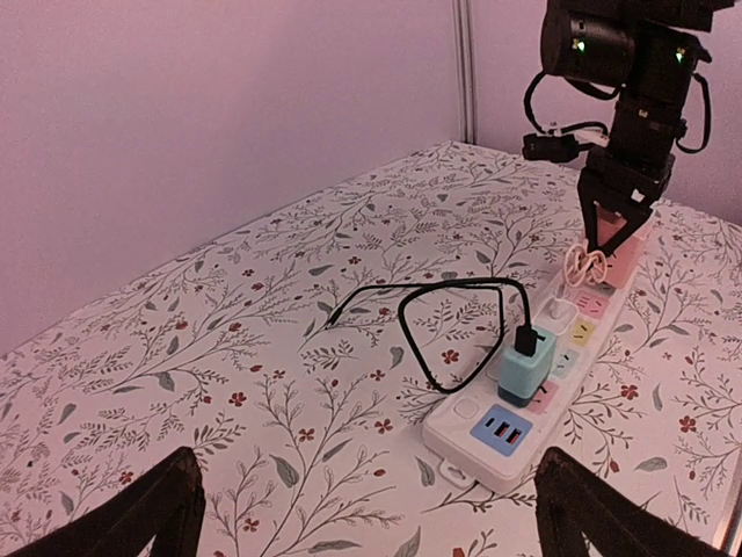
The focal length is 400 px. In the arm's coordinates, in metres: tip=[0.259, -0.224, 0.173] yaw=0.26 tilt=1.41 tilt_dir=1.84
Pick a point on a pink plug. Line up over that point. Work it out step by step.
Pink plug: pixel (627, 258)
Where the gripper would land: below the image
Gap right in the image ~ 0.223 m
Gap up in the image ~ 0.208 m
Image right, in the arm's axes = (cos(yaw), sin(yaw)) = (cos(0.26), sin(0.26)) = (0.966, 0.257)
Image up, in the arm's axes = (-sin(yaw), cos(yaw)) = (-0.257, 0.966)
Move = gap right * image right + gap up * image up = 0.223 * (0.966, 0.257) + 0.208 * (-0.257, 0.966) = (0.162, 0.258) m
Target = tip + move = (0.259, -0.224) + (0.162, 0.258) = (0.421, 0.034) m
Length of the move = sqrt(0.162**2 + 0.258**2) = 0.305 m
Lined up before the move (within 0.02 m)? 0.305 >= 0.02, so no
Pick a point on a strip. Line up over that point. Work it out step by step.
Strip: pixel (499, 448)
Where the gripper would land: below the image
Gap right in the image ~ 0.074 m
Gap up in the image ~ 0.083 m
Image right, in the arm's axes = (cos(yaw), sin(yaw)) = (cos(0.26), sin(0.26)) = (0.966, 0.257)
Image up, in the arm's axes = (-sin(yaw), cos(yaw)) = (-0.257, 0.966)
Move = gap right * image right + gap up * image up = 0.074 * (0.966, 0.257) + 0.083 * (-0.257, 0.966) = (0.050, 0.099) m
Target = tip + move = (0.259, -0.224) + (0.050, 0.099) = (0.309, -0.125) m
Length of the move = sqrt(0.050**2 + 0.099**2) = 0.111 m
Lined up before the move (within 0.02 m)? 0.111 >= 0.02, so no
